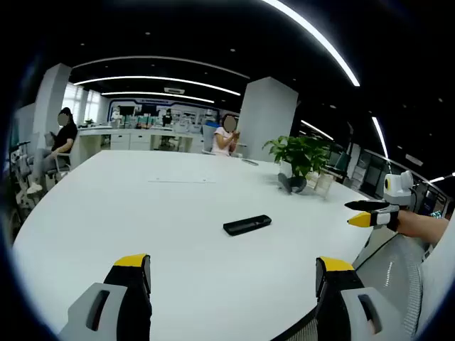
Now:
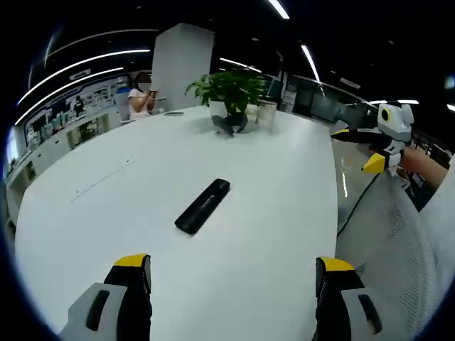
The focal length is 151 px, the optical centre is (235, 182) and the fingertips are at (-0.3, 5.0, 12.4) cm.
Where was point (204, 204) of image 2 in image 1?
[248, 224]
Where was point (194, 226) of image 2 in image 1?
[236, 232]
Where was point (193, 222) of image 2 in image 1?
[237, 230]
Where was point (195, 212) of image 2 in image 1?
[240, 225]
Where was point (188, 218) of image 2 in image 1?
[233, 226]
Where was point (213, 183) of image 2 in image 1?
[260, 216]
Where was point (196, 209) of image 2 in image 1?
[241, 224]
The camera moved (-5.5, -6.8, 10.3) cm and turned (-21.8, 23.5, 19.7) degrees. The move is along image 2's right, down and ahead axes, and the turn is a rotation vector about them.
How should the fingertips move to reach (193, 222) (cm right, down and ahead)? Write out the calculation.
Match in image 1: (237, 230)
Lens distortion: small
Without the rotation = (237, 230) rotated by (21.8, -23.5, -19.7) degrees = (181, 180)
Parallax in y = 180 − 222 = -42 px
Pixels from centre = 180 − 182 = -2 px
Depth = (focal length × move down − pixels from centre × move ahead) / parallax = (151 × (-6.8) − (-2) × 10.3) / (-42) = (-1026.8 − (-20.6)) / (-42) = -1006.2 / (-42) = 24.0 cm
Right of the camera ≈ -6.9 cm
Down from the camera ≈ 6.8 cm
Offset = (right, down, depth) − fingertips = (-6.9, 6.8, 24.0) − (-0.3, 5.0, 12.4) = (-6.6, 1.8, 11.6) cm
If I closed now, would that point be between the fingertips? no
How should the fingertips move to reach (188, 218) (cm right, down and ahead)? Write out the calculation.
Match in image 1: (233, 226)
Lens distortion: small
Without the rotation = (233, 226) rotated by (21.8, -23.5, -19.7) degrees = (175, 178)
Parallax in y = 178 − 218 = -40 px
Pixels from centre = 178 − 182 = -4 px
Depth = (focal length × move down − pixels from centre × move ahead) / parallax = (151 × (-6.8) − (-4) × 10.3) / (-40) = (-1026.8 − (-41.2)) / (-40) = -985.6 / (-40) = 24.6 cm
Right of the camera ≈ -8.1 cm
Down from the camera ≈ 6.3 cm
Offset = (right, down, depth) − fingertips = (-8.1, 6.3, 24.6) − (-0.3, 5.0, 12.4) = (-7.8, 1.3, 12.2) cm
If I closed now, would that point be between the fingertips? no
